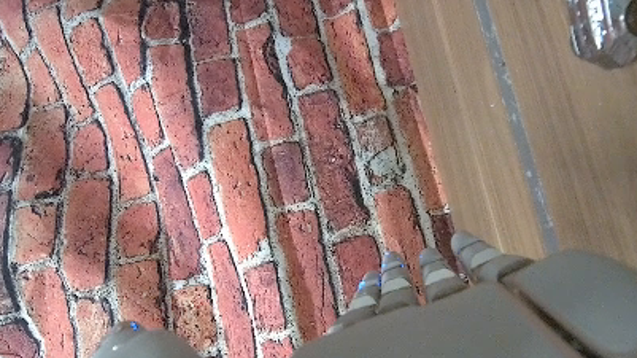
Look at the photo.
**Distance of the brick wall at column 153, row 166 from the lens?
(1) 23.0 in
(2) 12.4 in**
1

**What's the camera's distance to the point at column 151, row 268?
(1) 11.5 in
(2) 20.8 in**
2

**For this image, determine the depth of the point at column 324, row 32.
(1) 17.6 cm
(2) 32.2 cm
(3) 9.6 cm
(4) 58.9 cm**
4

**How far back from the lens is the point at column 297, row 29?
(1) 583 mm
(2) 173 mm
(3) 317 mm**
1

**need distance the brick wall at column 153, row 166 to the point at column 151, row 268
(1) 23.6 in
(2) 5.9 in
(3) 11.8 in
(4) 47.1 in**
2

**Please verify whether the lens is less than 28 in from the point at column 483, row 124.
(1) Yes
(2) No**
1

